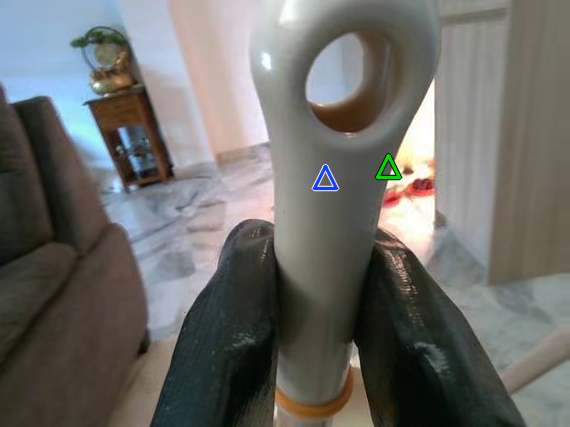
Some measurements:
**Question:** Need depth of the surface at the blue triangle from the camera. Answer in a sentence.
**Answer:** The surface at the blue triangle is at a depth of 6.1 cm.

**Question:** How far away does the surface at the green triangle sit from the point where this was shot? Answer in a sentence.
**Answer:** The camera sees the surface at the green triangle at a depth of 6.6 cm.

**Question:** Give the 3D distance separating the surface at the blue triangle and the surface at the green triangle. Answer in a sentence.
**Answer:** Going straight from the surface at the blue triangle to the surface at the green triangle covers 1.3 cm.

